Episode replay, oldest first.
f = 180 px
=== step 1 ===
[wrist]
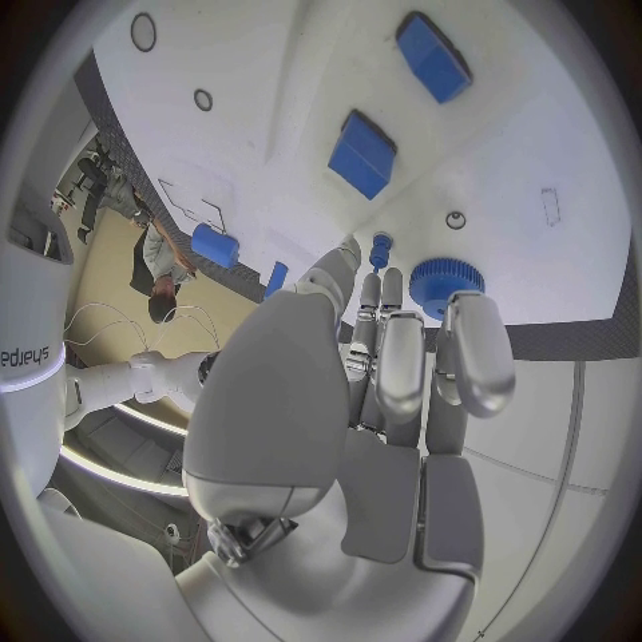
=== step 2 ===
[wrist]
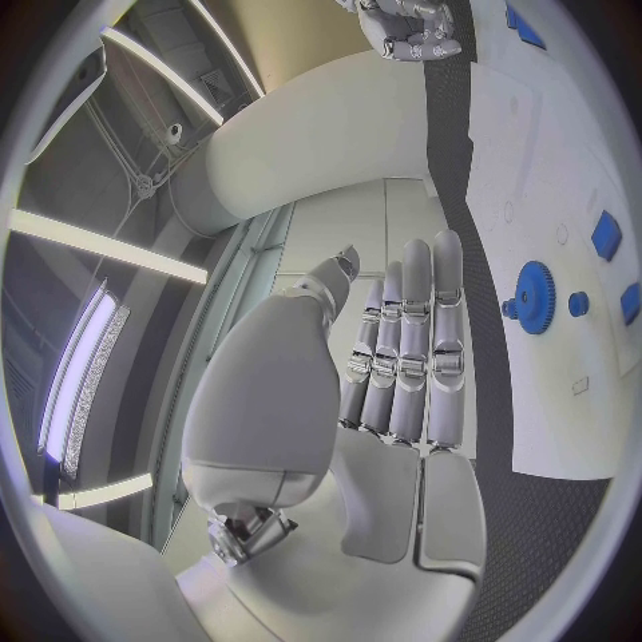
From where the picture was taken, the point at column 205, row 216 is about 1.427m away.
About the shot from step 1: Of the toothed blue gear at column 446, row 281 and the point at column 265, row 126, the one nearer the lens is the point at column 265, row 126.
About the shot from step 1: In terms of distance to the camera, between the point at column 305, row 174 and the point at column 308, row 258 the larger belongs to the point at column 308, row 258.
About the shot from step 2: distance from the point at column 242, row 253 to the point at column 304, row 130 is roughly 1.503m
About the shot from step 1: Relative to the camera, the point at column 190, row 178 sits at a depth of 0.105m.
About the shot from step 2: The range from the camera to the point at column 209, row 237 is 1.797m.
